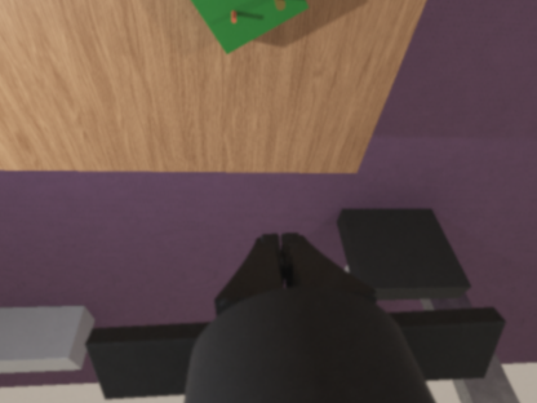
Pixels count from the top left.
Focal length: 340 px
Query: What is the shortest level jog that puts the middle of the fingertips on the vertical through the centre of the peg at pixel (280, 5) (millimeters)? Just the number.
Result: 26
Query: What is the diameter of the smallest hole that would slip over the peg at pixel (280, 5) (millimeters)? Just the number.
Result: 9
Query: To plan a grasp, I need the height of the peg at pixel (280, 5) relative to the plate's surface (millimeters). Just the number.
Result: 35
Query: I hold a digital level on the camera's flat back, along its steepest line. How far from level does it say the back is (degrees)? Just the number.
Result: 51
